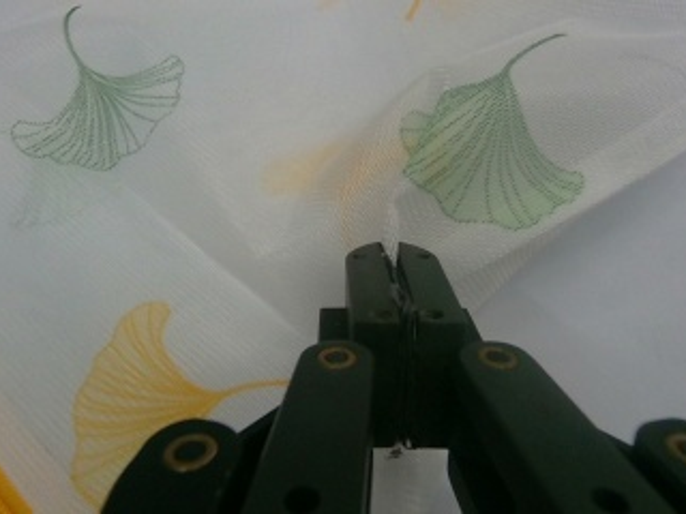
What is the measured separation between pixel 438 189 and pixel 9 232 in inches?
5.48

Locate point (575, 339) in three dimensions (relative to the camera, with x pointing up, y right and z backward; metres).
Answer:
(-0.022, 0.061, -0.121)

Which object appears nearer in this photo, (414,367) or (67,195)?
(414,367)

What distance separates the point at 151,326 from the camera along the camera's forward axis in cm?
14.0

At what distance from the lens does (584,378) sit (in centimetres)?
12.6

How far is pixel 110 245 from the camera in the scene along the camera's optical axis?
151 millimetres

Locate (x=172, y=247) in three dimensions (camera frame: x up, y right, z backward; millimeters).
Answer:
(3, -54, -149)

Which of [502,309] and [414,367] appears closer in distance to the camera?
[414,367]

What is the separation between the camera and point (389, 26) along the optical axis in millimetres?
182

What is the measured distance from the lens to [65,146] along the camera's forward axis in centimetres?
16.3

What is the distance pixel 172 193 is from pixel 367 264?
89mm

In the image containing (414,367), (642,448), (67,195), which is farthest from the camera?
(67,195)

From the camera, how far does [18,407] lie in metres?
0.133

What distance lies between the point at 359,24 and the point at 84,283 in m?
0.137

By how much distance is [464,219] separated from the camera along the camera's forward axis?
0.137 meters

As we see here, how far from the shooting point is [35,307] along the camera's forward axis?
0.143m

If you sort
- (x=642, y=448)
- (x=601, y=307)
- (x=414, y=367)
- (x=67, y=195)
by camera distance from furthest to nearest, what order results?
(x=67, y=195) > (x=601, y=307) > (x=414, y=367) > (x=642, y=448)

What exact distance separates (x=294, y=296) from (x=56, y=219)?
0.088 m

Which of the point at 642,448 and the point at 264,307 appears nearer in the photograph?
the point at 642,448

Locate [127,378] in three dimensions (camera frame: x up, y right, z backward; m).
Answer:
(-0.035, -0.062, -0.135)

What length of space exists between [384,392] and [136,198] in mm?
117

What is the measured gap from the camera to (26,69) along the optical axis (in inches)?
6.81

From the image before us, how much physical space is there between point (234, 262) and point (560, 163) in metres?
0.107
